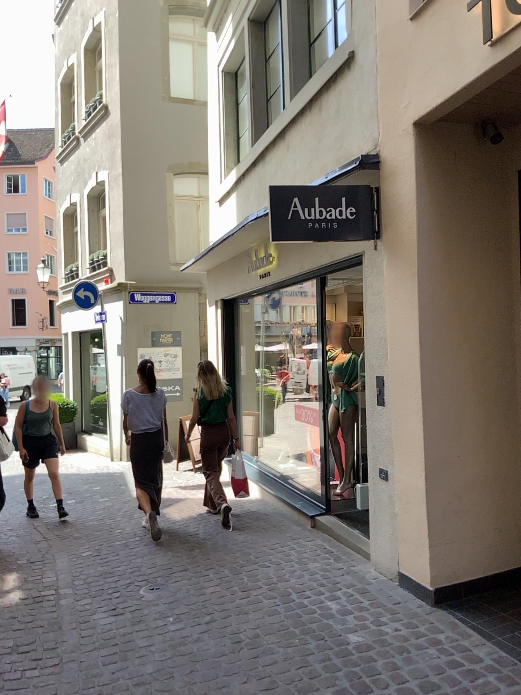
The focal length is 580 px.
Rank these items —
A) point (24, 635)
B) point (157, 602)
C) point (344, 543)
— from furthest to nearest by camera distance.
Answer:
point (344, 543), point (157, 602), point (24, 635)

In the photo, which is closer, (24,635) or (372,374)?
(24,635)

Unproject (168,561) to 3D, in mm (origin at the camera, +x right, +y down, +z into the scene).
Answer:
(-727, 1686, 4496)

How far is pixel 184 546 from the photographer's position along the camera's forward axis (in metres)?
4.89

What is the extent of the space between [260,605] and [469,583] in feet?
4.25

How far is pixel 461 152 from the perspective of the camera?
3568 mm

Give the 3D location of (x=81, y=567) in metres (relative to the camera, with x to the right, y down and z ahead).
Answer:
(-1.39, 1.71, 4.45)

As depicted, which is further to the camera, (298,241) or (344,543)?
(344,543)

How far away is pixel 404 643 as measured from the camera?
2.94 meters

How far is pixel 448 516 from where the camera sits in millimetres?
3502

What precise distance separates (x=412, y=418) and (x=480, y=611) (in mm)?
1142

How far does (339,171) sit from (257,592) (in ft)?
9.35

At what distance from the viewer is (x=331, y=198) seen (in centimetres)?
386

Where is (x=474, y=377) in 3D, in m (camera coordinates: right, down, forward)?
(1.32, 0.20, 3.58)

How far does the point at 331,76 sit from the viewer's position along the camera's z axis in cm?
420

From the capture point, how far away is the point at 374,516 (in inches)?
159

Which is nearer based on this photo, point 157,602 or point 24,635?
point 24,635

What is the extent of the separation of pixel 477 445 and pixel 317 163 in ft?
7.61

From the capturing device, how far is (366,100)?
4023 millimetres

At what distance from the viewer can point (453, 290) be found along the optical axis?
3537mm

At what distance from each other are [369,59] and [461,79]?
1.28m

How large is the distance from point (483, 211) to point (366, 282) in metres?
0.85

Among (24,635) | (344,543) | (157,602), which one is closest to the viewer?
(24,635)
